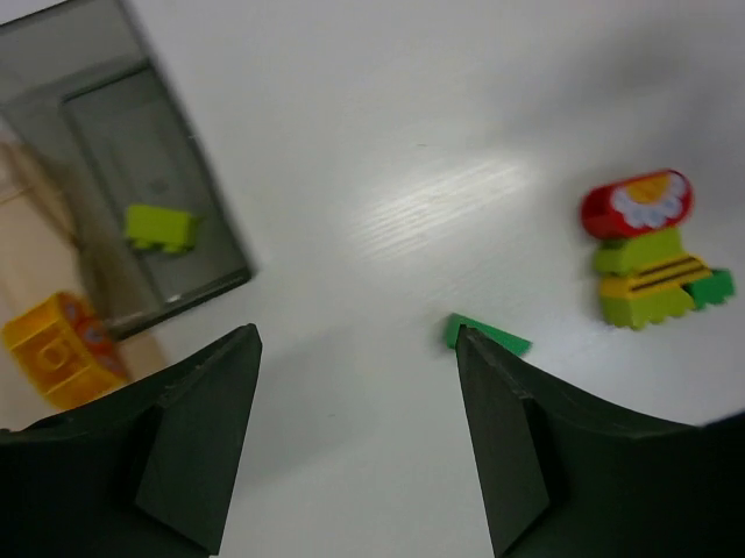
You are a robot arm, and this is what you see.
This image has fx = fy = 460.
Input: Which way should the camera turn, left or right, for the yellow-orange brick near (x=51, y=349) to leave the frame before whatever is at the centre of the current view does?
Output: right
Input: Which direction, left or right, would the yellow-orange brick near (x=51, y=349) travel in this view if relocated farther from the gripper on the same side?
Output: left
